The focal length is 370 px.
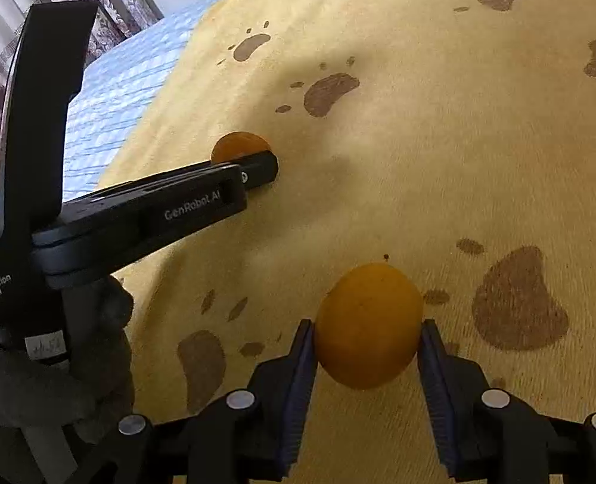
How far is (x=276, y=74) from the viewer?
0.919 feet

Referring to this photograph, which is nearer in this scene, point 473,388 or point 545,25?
point 473,388

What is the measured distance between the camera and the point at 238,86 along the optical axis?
297 millimetres

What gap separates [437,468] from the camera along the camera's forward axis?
10.8 centimetres

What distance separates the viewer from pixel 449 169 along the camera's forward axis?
164mm

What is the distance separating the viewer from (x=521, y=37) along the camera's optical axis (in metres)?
0.178

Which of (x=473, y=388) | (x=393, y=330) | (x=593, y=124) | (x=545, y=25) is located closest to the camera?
(x=473, y=388)

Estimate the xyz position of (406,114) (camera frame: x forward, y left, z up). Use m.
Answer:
(0.194, -0.060, 0.074)

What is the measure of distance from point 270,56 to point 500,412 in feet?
1.051

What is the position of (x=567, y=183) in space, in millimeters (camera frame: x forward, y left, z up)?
(127, -116, 26)

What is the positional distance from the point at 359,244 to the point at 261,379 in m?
0.095

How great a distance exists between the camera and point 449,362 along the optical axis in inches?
3.51

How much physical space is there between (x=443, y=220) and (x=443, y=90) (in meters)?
0.089

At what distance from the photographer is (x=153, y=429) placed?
0.073 m

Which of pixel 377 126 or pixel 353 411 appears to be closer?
pixel 353 411

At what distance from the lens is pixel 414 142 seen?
18.2 centimetres

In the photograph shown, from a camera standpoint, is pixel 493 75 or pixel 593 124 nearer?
pixel 593 124

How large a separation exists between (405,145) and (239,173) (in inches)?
3.62

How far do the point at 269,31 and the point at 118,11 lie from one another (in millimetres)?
837

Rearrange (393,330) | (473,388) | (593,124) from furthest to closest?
(593,124) → (393,330) → (473,388)

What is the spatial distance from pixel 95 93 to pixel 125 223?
1.974ft

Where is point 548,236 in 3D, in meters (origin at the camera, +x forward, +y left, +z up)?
(0.123, -0.101, 0.002)

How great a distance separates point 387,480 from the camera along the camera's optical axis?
0.115 meters
